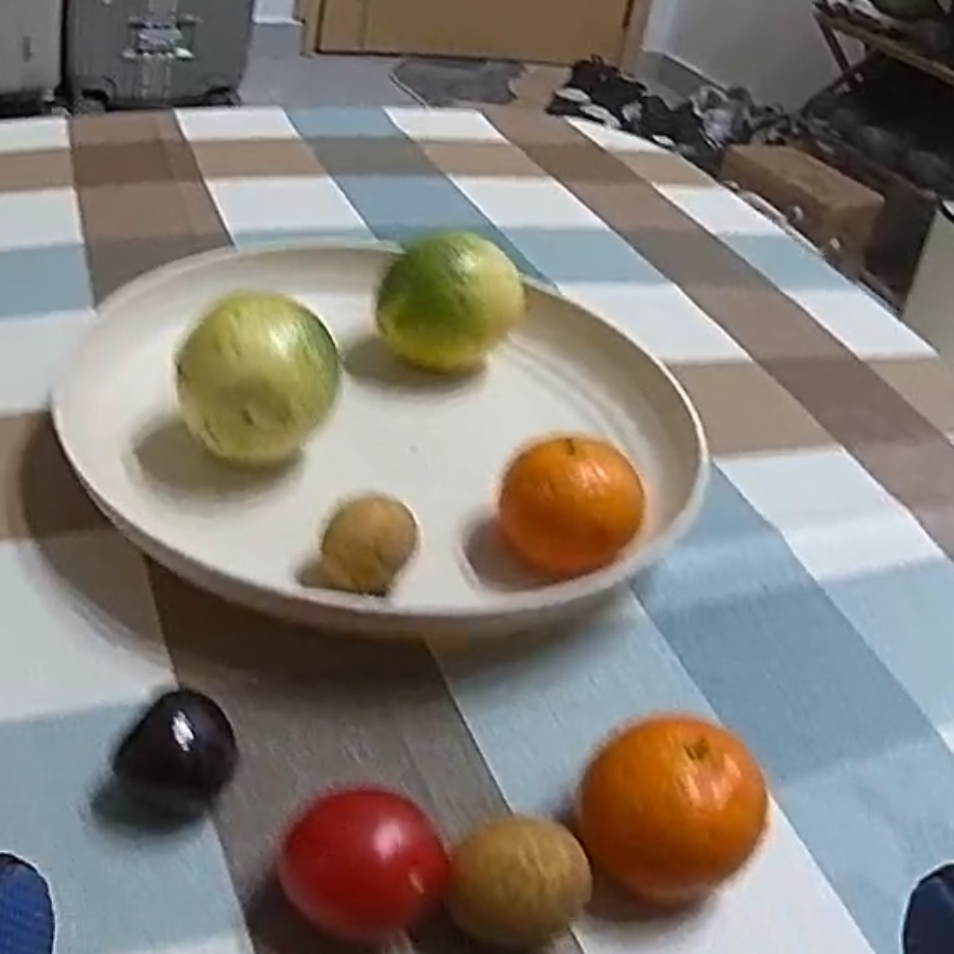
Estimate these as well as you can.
Query: Suppose a fan blew on the green fruit at x=259, y=361 from the side that faces the centre of the picture. Which way would it get pushed, left or right?
Result: left
Query: If you stood in front of the camera looking at it, would the green fruit at x=259, y=361 be on your left?
Result: no
